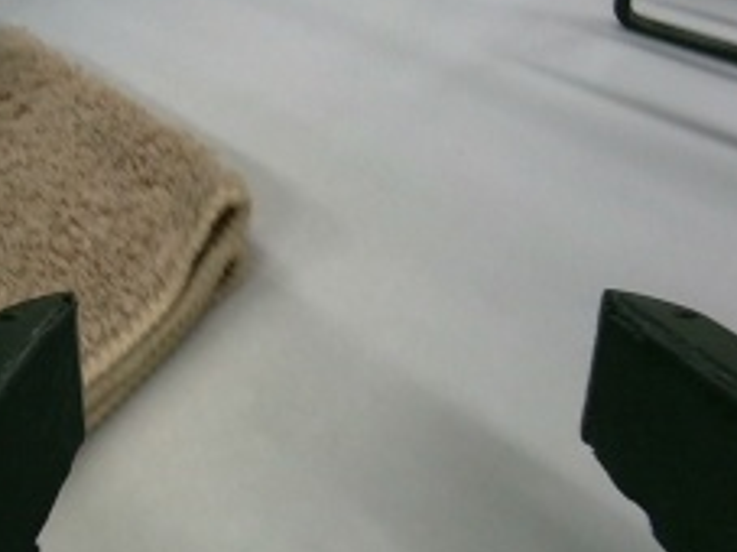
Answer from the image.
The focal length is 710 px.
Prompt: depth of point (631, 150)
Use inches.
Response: around 7.0in

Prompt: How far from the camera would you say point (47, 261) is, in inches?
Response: around 6.2in

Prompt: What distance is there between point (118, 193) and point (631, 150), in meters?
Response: around 0.124m

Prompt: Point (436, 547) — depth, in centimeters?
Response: around 13.0cm

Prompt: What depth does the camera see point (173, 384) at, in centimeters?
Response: around 15.3cm

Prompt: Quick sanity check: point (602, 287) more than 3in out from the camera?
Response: yes

